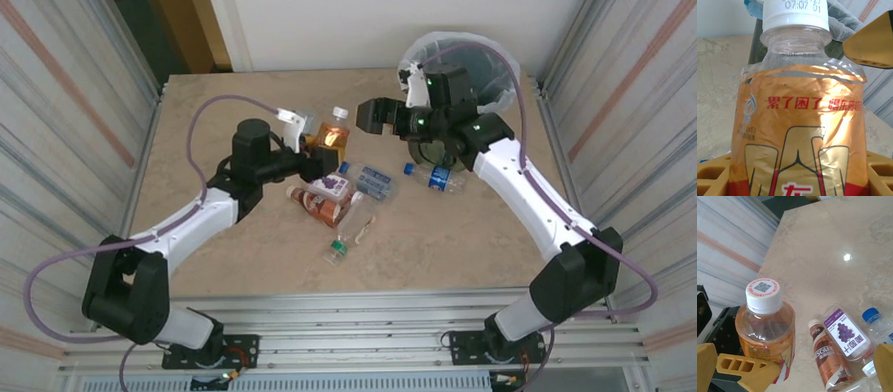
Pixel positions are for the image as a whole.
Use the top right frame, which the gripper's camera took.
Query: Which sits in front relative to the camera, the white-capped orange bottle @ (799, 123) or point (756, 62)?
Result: The white-capped orange bottle @ (799, 123)
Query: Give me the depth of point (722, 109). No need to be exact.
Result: 37 centimeters
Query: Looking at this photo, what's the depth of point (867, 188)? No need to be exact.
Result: 6 centimeters
